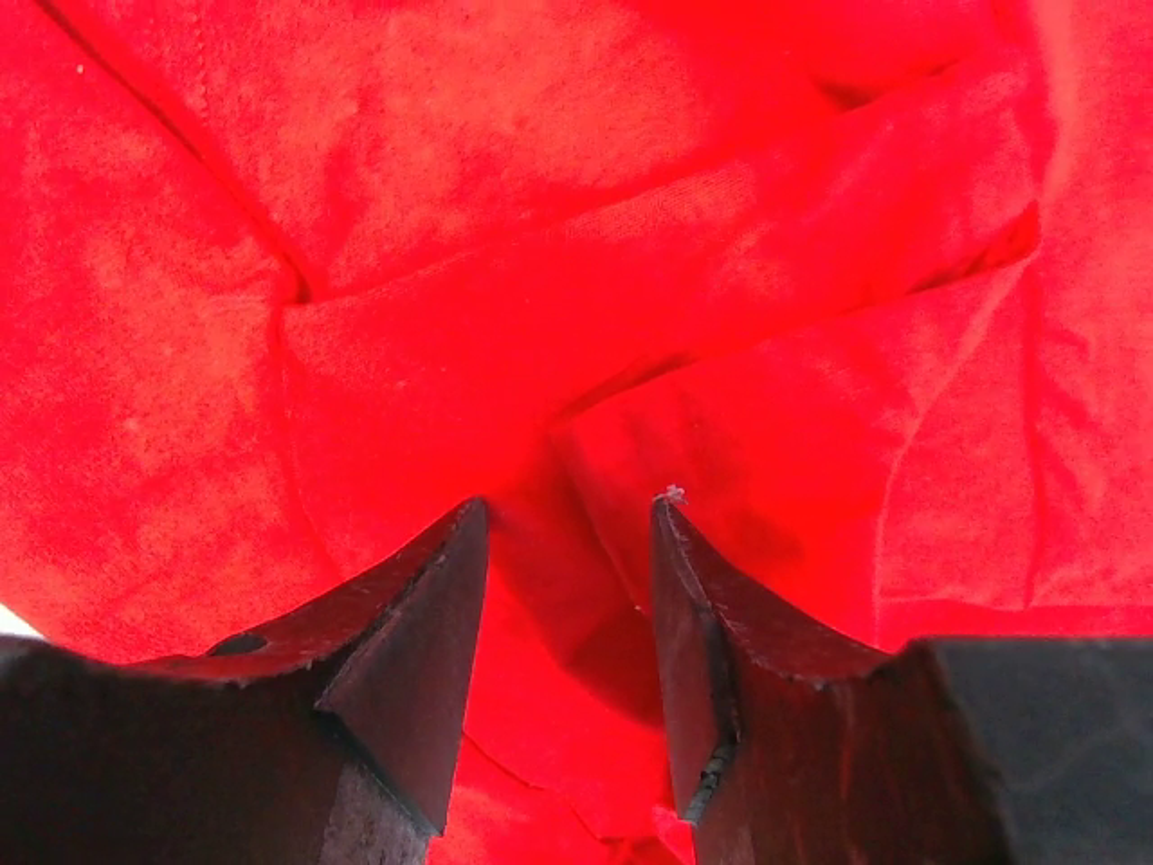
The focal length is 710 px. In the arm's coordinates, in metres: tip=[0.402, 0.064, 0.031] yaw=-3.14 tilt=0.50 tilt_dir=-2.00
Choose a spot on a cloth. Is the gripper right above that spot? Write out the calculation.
Cloth: pixel (357, 265)
Where the gripper would land: (558, 497)
Error right in the picture ≈ -0.036 m
Error up in the picture ≈ 0.052 m
Picture right, in the arm's axes = (cos(yaw), sin(yaw)) = (cos(-3.14), sin(-3.14)) = (-1.000, -0.002)
Picture up, in the arm's axes = (-sin(yaw), cos(yaw)) = (0.002, -1.000)
Move = error right × picture right + error up × picture up = -0.036 × (-1.000, -0.002) + 0.052 × (0.002, -1.000) = (0.036, -0.052) m
Goal = tip + move = (0.402, 0.064) + (0.036, -0.052) = (0.438, 0.012) m
Distance to move = √(0.036² + (-0.052)²) = 0.063 m
Lined up (within 0.02 m)? 0.063 ≥ 0.02, so no
